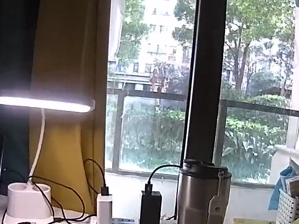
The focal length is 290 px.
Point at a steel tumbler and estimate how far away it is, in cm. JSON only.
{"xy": [203, 210], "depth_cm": 44.7}
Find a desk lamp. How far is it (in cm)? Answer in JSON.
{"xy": [31, 205], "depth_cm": 53.3}
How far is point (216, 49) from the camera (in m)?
0.640
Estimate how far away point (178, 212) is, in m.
0.483
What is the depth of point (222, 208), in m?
0.443
